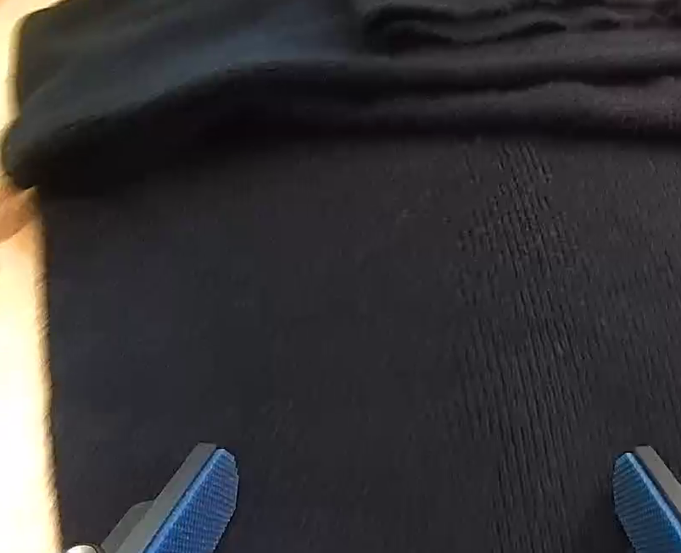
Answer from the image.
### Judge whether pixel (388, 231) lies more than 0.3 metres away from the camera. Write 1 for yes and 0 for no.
0

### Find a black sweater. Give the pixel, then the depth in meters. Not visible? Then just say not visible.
(484, 301), 0.124 metres

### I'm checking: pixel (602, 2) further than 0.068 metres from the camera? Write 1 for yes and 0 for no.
1

